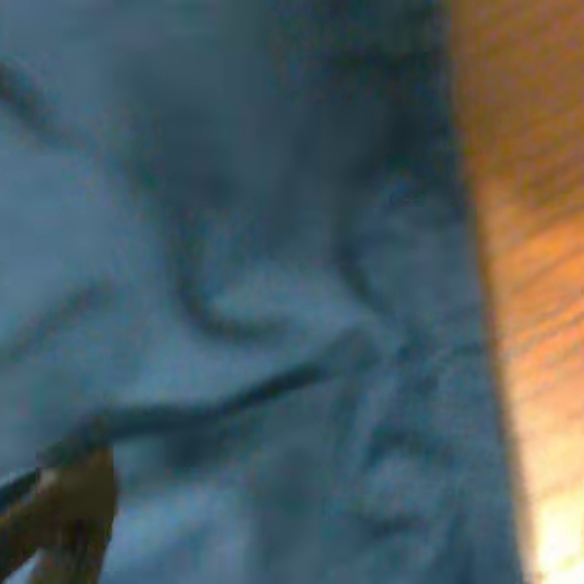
**Question:** Still short of the fabric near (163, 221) after the jaws advance 20 cm straight ahead? Return a boolean.
**Answer:** False

**Question:** Relative to the gripper's current aim, how far over and up or down is the fabric in centimeters?
**Answer:** Left 6.5 cm, then up 2.2 cm.

